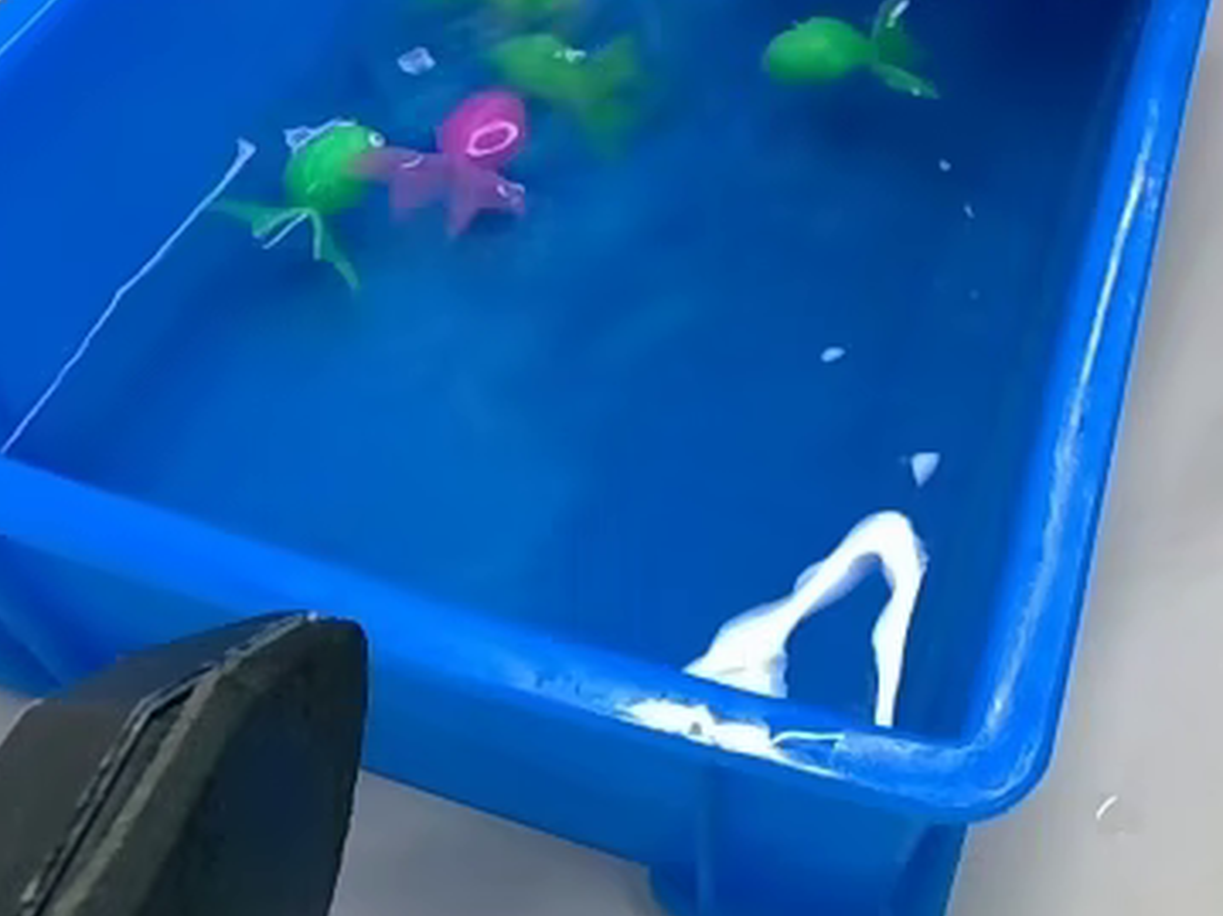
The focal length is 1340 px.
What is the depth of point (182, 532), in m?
0.16
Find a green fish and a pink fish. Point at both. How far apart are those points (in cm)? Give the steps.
Green fish: at (819, 52), depth: about 29.4 cm
Pink fish: at (485, 131), depth: about 27.6 cm
Offset across the image: about 7.4 cm
Depth offset = 29.4 - 27.6 = 1.8 cm
Total distance = sqrt(offset across the image^2 + depth offset^2) = sqrt(7.4^2 + 1.8^2) = 7.6 cm
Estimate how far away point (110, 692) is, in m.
0.08
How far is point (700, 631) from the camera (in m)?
0.23
